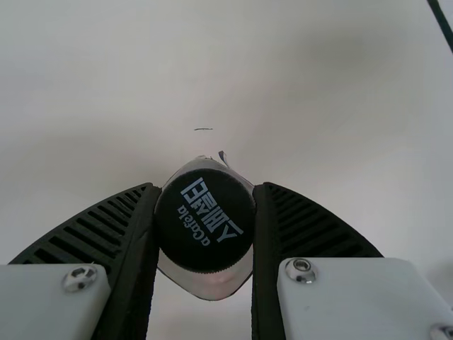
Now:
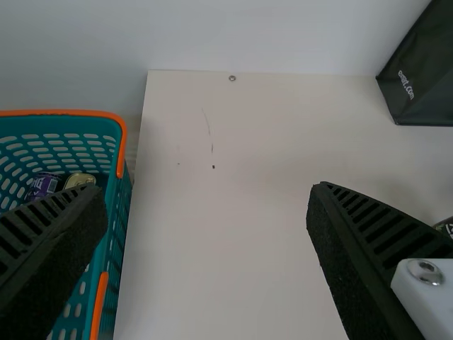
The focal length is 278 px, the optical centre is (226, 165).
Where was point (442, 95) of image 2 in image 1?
out of view
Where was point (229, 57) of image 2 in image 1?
out of view
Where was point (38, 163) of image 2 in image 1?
out of view
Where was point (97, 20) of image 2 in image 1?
out of view
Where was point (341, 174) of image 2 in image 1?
[170, 76]
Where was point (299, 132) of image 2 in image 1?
[113, 24]
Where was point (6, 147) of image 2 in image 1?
out of view
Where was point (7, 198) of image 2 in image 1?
out of view
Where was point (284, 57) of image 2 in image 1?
out of view
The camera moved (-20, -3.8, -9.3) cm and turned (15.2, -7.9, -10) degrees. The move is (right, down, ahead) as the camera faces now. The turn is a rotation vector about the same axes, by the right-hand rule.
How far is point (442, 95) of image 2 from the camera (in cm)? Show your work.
Match in image 1: out of view, so can't triangulate
Depth by eye ≈ 45.7 cm
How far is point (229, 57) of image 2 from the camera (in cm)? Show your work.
Match in image 1: out of view, so can't triangulate
Depth by eye ≈ 53.2 cm
